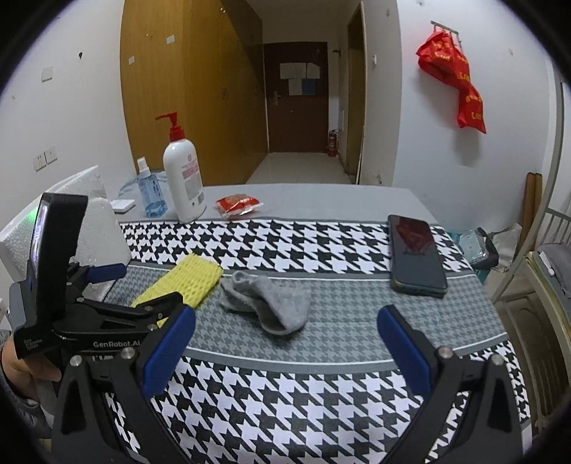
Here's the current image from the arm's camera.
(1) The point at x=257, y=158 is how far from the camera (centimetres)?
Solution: 298.7 centimetres.
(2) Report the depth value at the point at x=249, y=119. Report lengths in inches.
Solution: 96.1 inches.
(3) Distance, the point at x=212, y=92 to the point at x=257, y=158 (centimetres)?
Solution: 162.8 centimetres.
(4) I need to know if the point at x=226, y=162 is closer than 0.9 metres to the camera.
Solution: No.
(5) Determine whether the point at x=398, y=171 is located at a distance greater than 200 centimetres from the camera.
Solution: No.
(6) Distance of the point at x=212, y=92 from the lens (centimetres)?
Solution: 136.9 centimetres.
